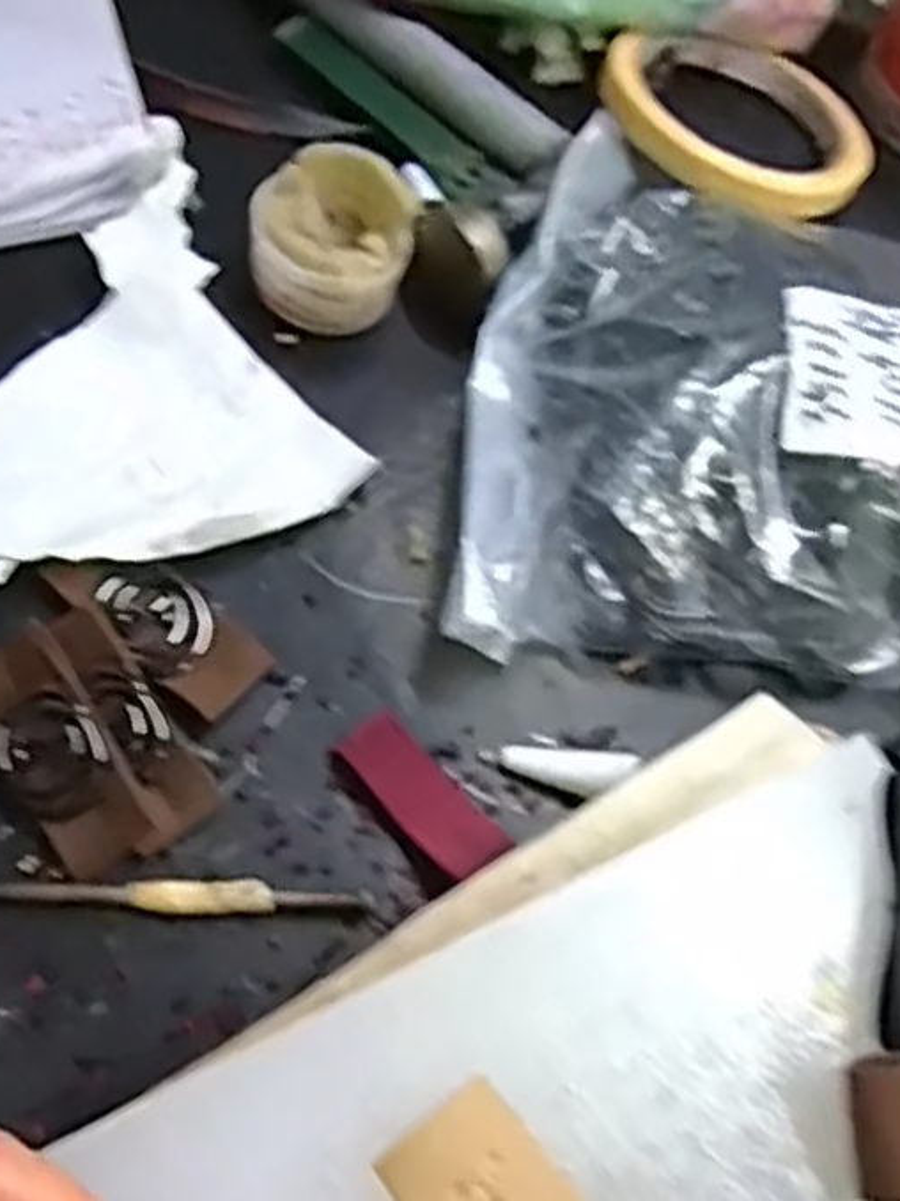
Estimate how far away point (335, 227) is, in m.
0.346
